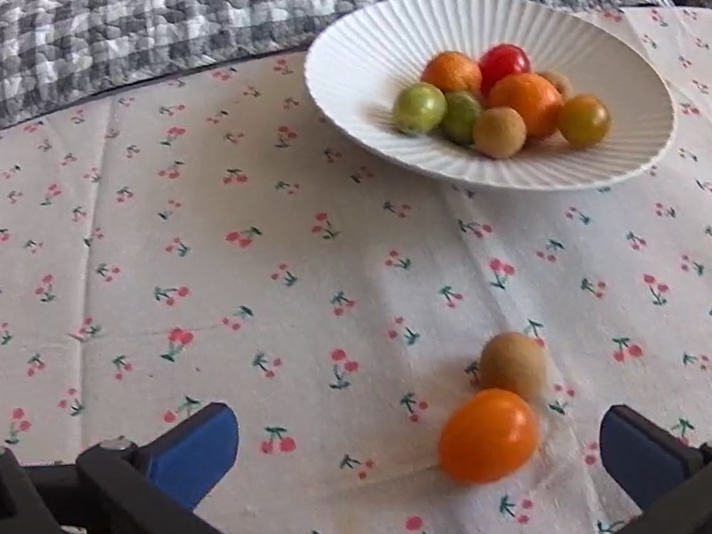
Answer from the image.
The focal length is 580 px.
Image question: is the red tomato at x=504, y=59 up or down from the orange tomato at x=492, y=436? up
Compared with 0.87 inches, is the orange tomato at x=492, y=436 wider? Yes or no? yes
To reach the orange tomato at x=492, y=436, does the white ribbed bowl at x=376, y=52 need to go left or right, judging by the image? right
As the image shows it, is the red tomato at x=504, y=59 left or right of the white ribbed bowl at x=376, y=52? right
